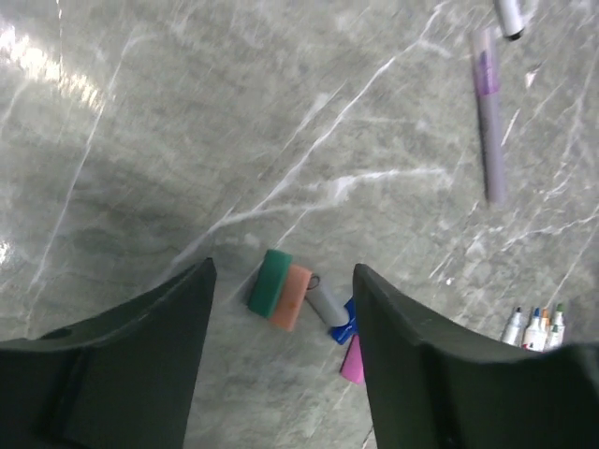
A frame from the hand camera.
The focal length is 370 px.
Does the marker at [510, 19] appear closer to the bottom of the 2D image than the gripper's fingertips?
No

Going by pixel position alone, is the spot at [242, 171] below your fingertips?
No

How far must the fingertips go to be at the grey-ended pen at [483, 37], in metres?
Around 0.200 metres

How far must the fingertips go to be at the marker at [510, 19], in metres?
Around 0.221 metres

